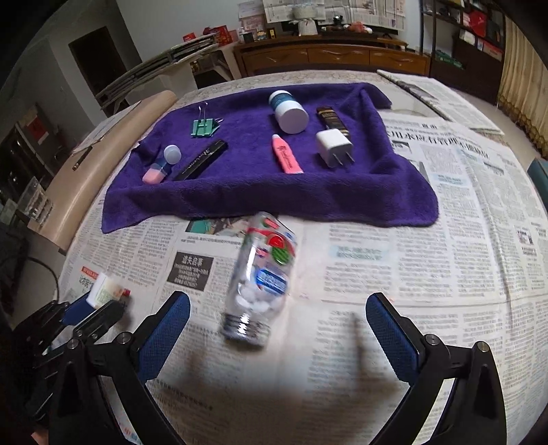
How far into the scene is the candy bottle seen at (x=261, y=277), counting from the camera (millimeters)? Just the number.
120
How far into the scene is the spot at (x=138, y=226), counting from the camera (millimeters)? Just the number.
210
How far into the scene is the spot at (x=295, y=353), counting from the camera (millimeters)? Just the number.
120
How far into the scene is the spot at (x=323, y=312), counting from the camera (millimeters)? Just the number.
132
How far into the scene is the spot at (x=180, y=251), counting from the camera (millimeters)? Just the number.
178
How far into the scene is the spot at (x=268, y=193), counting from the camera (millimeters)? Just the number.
158
